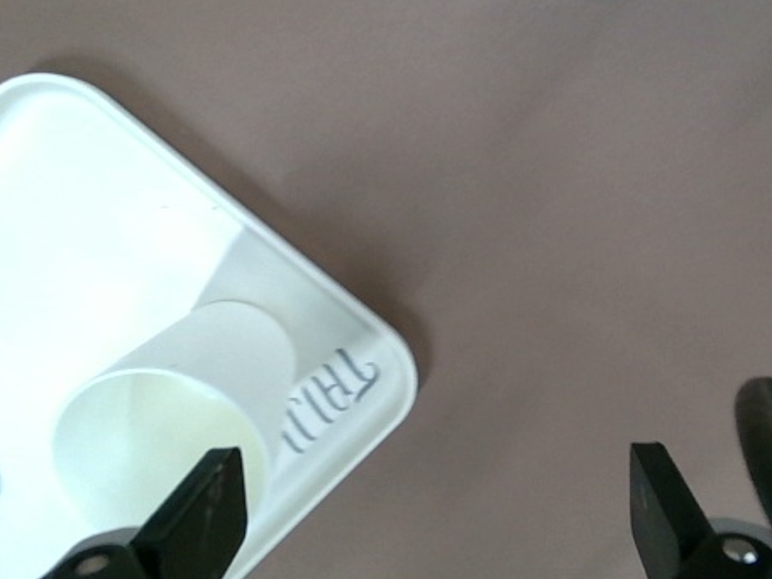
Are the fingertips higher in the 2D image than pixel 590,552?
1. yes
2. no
1

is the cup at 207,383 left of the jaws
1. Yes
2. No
1

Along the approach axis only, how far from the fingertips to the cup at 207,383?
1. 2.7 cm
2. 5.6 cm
2

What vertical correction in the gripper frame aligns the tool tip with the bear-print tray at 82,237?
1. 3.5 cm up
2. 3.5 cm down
1

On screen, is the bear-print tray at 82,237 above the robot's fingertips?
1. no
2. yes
2

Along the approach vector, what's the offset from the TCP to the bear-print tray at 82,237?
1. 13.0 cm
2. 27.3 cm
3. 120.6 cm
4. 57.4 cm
1

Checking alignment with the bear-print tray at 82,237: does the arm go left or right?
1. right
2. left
2

